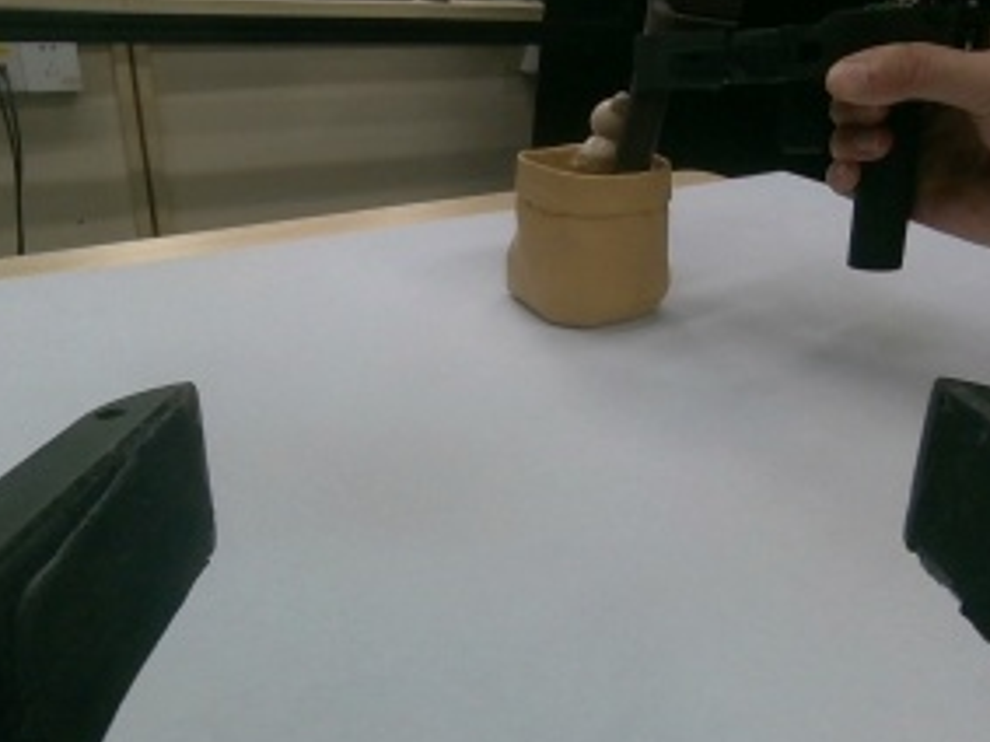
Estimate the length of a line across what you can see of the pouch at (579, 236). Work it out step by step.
Real span ~ 7.4 cm
Opposite edges: (515, 236), (666, 236)
Apparent span = 666 - 515 = 151 px
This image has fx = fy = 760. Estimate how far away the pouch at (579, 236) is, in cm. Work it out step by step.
Distance from the camera = focal length * real span / apparent span = 760 * 7.4 / 151 = 37.2 cm
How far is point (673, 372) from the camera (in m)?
0.347
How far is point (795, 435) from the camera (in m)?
0.305
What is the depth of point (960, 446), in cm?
8.1
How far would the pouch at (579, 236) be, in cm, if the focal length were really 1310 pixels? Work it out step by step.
Distance from the camera = focal length * real span / apparent span = 1310 * 7.4 / 151 = 64.2 cm
